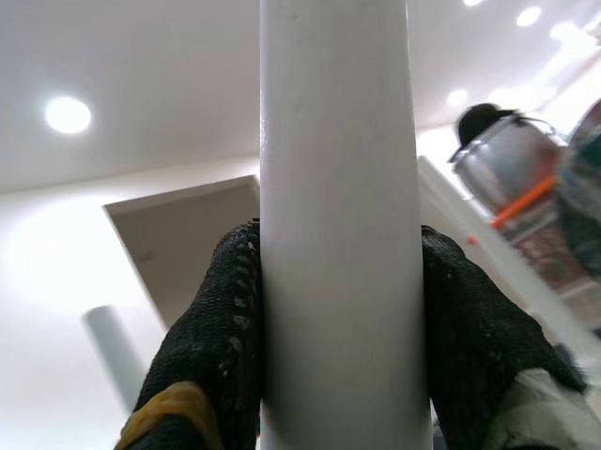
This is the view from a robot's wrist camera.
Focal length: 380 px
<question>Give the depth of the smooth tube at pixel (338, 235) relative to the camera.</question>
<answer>Looks like 69 millimetres.</answer>
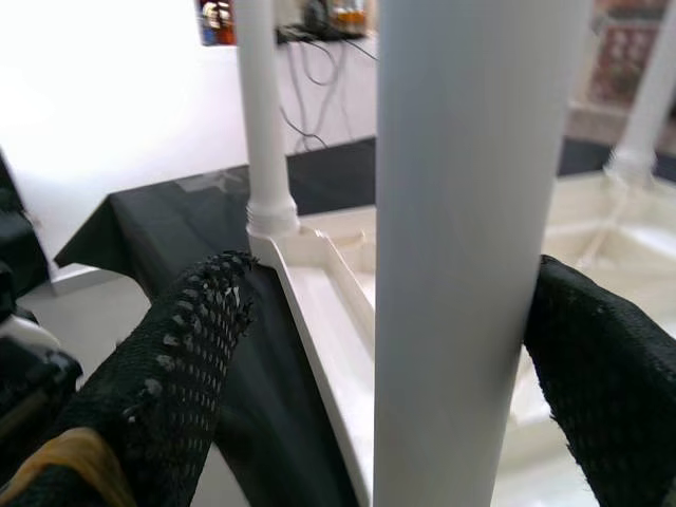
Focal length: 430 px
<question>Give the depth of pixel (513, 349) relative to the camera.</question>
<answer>Looks like 79 millimetres.</answer>
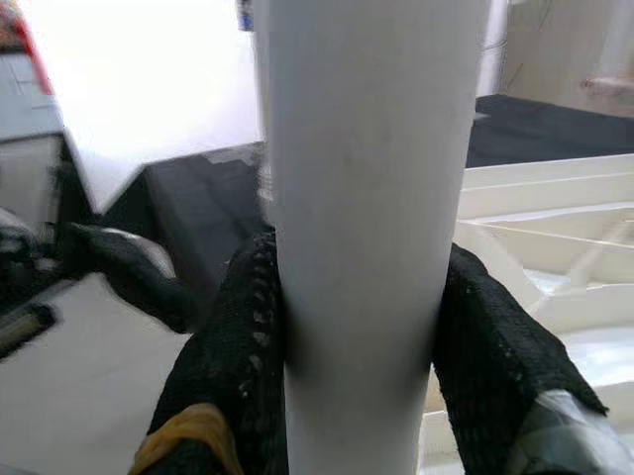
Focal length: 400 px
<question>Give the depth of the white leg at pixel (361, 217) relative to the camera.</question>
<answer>Looks like 60 millimetres.</answer>
